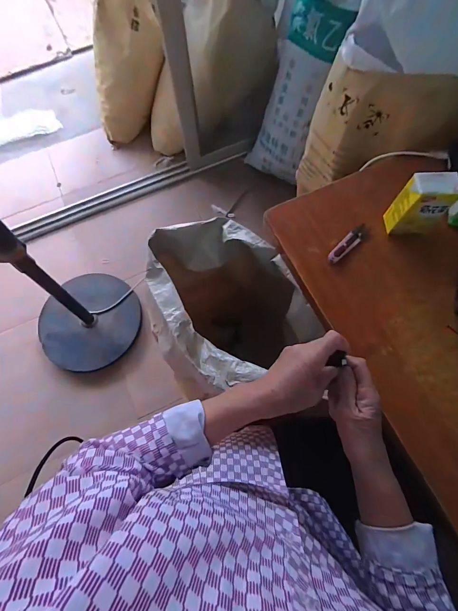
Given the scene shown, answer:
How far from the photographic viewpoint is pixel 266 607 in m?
0.21

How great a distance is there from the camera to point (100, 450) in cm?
33.4

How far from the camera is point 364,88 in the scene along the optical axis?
64.7 cm

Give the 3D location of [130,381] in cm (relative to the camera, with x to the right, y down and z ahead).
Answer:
(-32.9, 25.4, 103.7)

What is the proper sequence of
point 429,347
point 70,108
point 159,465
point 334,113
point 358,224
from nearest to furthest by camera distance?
point 159,465, point 429,347, point 358,224, point 334,113, point 70,108

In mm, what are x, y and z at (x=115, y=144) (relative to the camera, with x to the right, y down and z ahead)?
(-505, -719, 1384)

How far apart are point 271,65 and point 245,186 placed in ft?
1.45

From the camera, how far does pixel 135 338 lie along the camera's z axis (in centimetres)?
108.6

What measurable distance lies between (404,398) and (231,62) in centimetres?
118.5

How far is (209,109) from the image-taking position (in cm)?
115.8

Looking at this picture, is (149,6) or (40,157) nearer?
(149,6)

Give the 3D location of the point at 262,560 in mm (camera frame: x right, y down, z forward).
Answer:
(27, 205, 250)

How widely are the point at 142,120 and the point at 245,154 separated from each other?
1.499 ft

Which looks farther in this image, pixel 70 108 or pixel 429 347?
pixel 70 108

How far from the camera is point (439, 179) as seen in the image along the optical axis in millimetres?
463

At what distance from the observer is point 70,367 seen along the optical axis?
1038mm

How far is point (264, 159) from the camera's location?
3.931 ft

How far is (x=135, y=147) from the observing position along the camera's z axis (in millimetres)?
1402

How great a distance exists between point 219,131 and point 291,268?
966 mm

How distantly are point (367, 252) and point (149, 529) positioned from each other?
49.7 cm

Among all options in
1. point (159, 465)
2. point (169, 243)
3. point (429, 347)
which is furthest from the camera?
point (169, 243)

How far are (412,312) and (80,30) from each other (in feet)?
7.24
